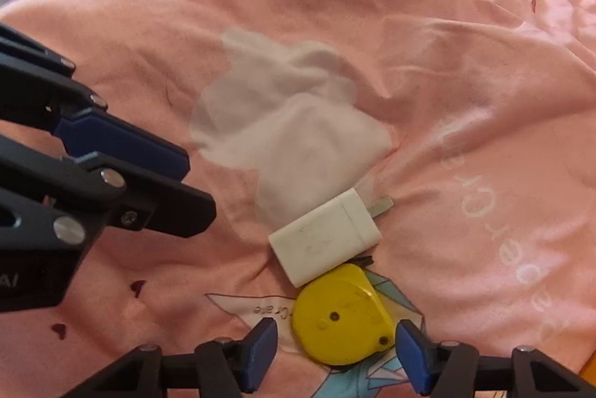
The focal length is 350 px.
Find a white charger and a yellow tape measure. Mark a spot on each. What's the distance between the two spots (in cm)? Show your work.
White charger: at (327, 241), depth ≈ 18.5 cm
Yellow tape measure: at (341, 315), depth ≈ 18.7 cm
Difference in the image plane ≈ 4.1 cm
Depth difference = 18.7 − 18.5 = 0.2 cm
Distance = √(difference in the image plane² + depth difference²) = √(4.1² + 0.2²) = 4.1 cm
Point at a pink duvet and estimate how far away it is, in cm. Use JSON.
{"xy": [482, 95], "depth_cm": 18.8}
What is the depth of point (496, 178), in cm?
19.9
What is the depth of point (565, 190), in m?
0.20
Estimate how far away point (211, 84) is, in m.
0.17
